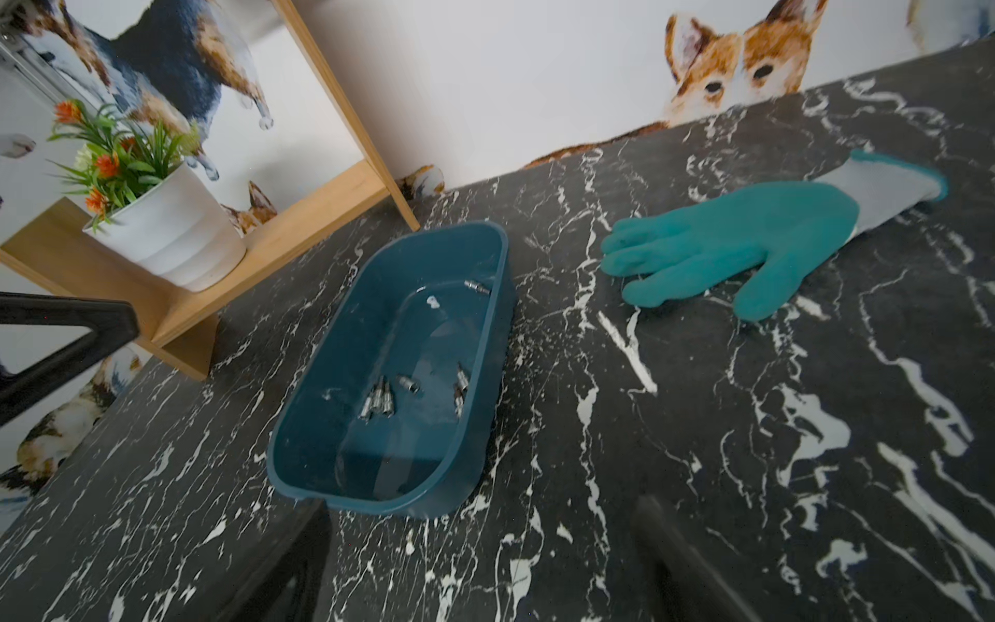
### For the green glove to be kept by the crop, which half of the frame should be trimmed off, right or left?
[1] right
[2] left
2

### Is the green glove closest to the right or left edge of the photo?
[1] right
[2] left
1

